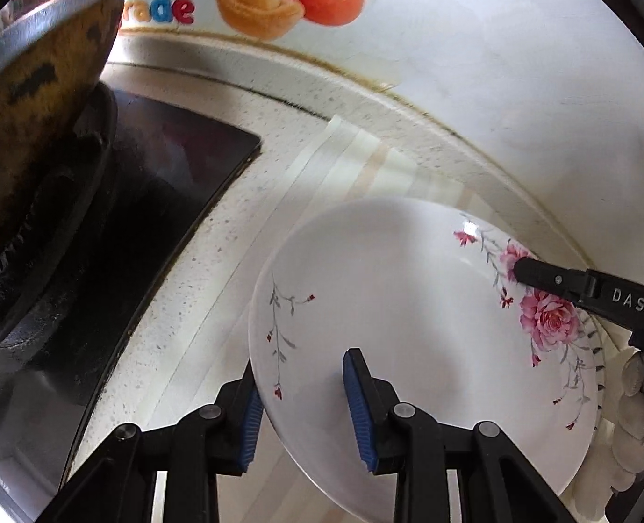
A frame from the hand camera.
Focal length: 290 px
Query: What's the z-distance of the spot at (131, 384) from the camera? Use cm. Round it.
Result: 15 centimeters.
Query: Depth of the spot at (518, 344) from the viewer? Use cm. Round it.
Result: 16 centimeters.
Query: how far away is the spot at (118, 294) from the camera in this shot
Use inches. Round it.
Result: 6 inches.
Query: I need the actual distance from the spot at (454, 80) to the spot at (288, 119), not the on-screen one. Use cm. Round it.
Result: 16 centimeters.
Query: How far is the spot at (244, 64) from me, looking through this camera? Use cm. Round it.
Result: 25 centimeters.
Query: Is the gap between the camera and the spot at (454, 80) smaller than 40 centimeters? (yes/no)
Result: Yes.
